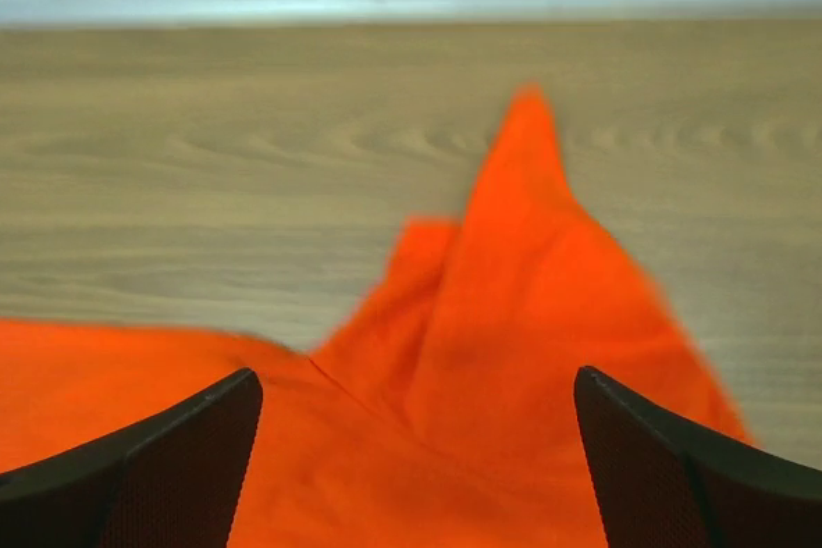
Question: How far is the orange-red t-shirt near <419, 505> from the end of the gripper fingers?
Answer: Approximately 140 mm.

